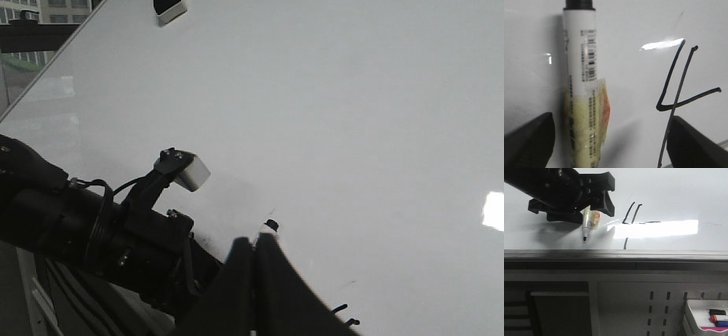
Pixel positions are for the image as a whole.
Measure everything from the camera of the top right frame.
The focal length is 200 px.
- The spot at <572, 153>: less than 20 centimeters from camera?
= yes
- How far from the camera would you say the marker near <581, 63> is in centimeters? Leave out the unit.
= 9.1
- Which lies at the greater depth: the spot at <678, 140> or the spot at <656, 47>?
= spot at <656, 47>
- Of the spot at <596, 163> and the spot at <513, 36>, which is a longer way from the camera?
= spot at <596, 163>
- depth of the spot at <705, 164>
(Unit: centimeters) Leave out the unit.
= 8.1
- How far is the spot at <602, 160> from where the picture was taken in centimeters? Leave out the unit.
= 13.7
